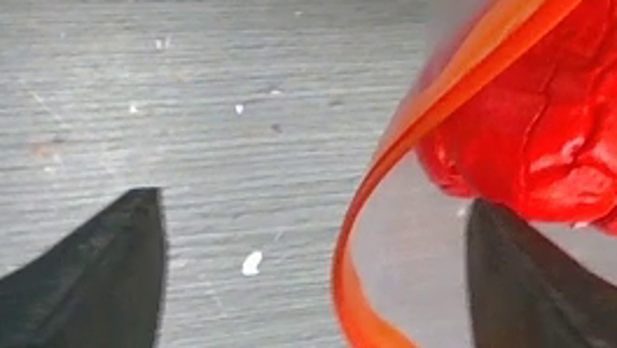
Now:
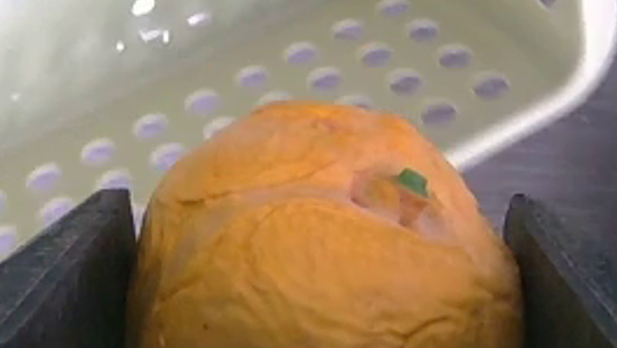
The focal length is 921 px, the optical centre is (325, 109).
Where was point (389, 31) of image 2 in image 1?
out of view
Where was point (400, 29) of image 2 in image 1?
out of view
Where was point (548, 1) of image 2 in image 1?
out of view
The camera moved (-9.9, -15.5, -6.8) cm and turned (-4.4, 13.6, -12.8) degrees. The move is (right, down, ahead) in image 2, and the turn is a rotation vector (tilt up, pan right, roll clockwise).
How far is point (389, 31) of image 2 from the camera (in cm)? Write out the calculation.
Same point in image 1: out of view, so can't triangulate
Depth: about 24.6 cm
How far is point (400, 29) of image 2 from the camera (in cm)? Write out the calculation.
Same point in image 1: out of view, so can't triangulate
Depth: about 24.5 cm
